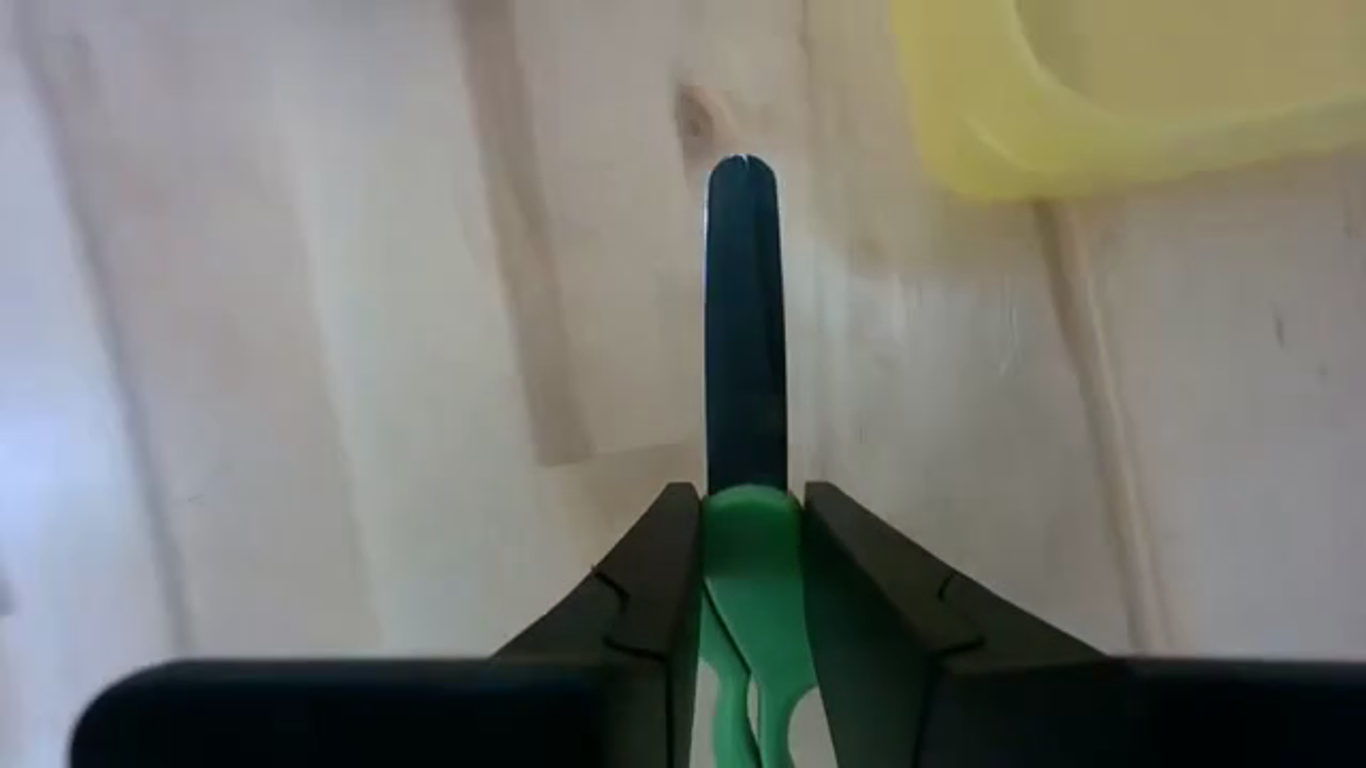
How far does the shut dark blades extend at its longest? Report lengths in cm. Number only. 5
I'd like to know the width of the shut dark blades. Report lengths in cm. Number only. 1
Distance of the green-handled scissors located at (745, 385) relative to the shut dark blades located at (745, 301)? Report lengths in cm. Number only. 1
